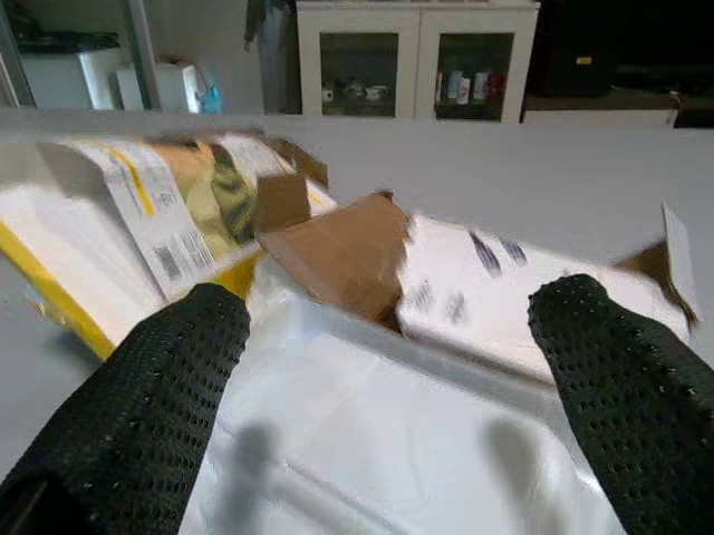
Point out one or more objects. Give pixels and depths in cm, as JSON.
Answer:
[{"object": "crumpled white plastic bag", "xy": [368, 447], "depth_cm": 13.0}]

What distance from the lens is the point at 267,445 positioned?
131 millimetres

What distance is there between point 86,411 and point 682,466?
8.1 cm

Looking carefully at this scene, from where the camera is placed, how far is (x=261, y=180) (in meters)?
0.221

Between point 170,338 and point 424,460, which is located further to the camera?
point 424,460

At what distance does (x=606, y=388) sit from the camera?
0.256 feet

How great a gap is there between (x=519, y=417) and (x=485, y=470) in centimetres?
2.5

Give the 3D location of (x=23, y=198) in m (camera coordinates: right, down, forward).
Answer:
(-0.146, -0.027, 0.197)

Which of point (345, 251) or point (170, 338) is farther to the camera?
point (345, 251)

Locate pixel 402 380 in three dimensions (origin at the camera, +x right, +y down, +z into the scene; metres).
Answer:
(0.016, 0.042, 0.157)

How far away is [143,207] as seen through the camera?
211 mm

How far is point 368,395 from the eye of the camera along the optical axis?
149 millimetres

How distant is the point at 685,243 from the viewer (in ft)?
0.669

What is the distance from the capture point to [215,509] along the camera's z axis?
0.393ft

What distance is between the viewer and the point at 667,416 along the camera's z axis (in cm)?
6.4

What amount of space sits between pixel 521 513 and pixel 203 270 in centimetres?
17.1

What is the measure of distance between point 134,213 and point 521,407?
0.182 metres

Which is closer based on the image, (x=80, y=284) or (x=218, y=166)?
(x=80, y=284)
